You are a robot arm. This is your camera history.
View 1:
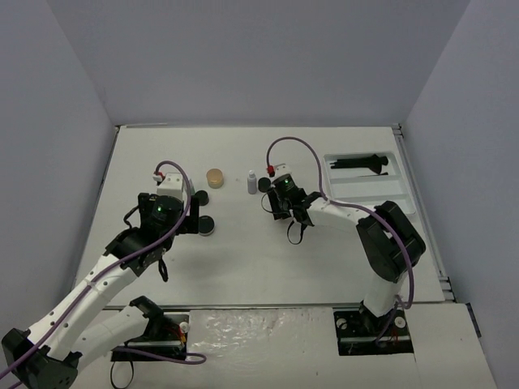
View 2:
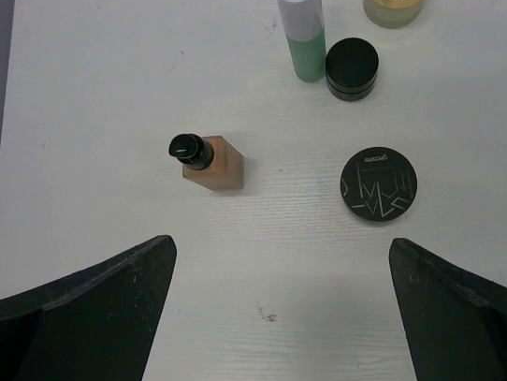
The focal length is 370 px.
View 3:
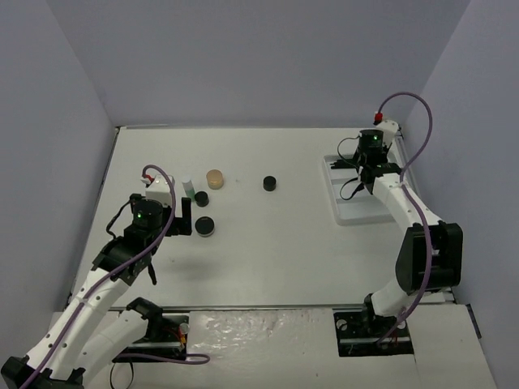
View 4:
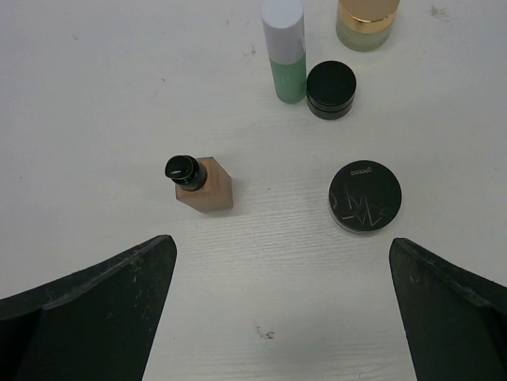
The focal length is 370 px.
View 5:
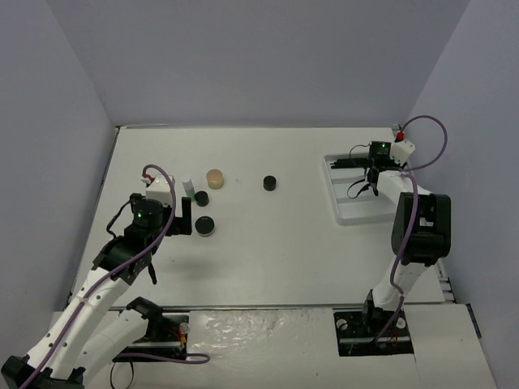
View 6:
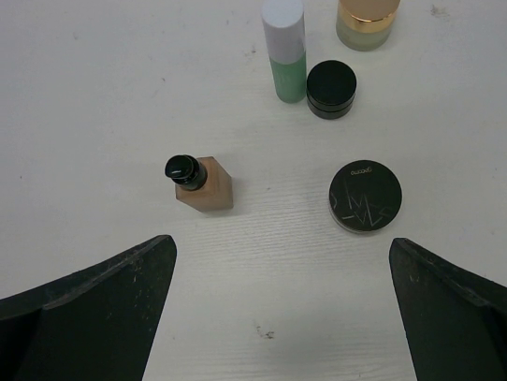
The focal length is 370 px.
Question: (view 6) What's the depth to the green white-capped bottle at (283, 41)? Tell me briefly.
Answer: 26.0 cm or so.

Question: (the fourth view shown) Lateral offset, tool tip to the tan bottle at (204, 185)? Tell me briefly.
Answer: 6.3 cm to the left, approximately.

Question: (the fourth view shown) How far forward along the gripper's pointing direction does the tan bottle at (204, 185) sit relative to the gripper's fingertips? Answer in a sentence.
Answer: I'd say 10.1 cm.

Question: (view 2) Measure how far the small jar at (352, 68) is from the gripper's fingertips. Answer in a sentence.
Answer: The fingertips are 20.8 cm from the small jar at (352, 68).

